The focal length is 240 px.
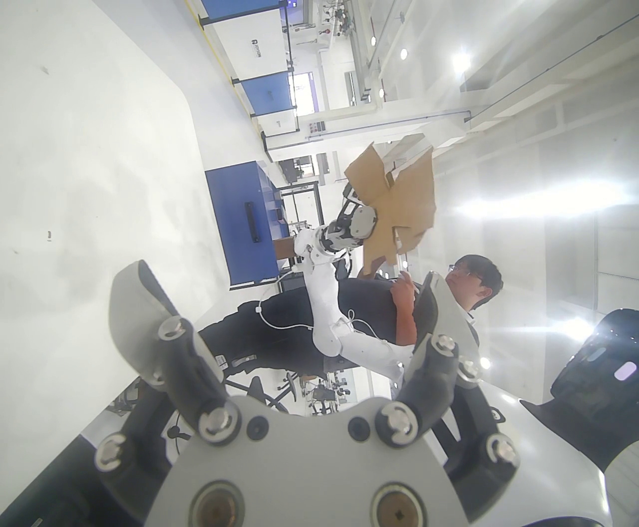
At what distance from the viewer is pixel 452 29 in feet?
13.13

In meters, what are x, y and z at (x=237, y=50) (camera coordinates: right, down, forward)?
(-1.132, -3.315, 3.532)

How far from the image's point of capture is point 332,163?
7.00m

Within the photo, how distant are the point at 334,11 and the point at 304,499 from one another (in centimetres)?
792.7

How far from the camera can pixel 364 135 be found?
5778mm

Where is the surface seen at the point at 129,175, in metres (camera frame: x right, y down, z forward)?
(-0.307, -0.149, 0.391)

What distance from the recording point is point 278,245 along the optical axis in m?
0.97

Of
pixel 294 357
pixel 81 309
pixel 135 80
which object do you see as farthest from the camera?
pixel 294 357

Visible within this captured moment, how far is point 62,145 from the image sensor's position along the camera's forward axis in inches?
10.74

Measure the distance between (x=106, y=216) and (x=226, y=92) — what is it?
447.5 cm

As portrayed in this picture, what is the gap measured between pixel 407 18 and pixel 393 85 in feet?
5.88

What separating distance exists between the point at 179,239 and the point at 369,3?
747.9 centimetres

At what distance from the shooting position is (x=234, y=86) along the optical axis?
433.7 centimetres

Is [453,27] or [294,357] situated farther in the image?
[453,27]

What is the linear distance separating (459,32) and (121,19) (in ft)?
17.41

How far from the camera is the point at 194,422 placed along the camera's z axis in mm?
61

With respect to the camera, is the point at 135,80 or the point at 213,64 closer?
the point at 135,80

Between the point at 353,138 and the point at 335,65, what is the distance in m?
2.20

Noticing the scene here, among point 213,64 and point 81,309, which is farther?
point 213,64

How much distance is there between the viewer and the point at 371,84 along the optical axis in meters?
5.75

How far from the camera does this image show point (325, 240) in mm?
522

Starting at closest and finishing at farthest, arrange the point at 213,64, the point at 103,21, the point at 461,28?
the point at 103,21 → the point at 213,64 → the point at 461,28

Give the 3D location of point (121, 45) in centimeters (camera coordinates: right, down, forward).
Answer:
(-35.1, -40.5, 39.8)
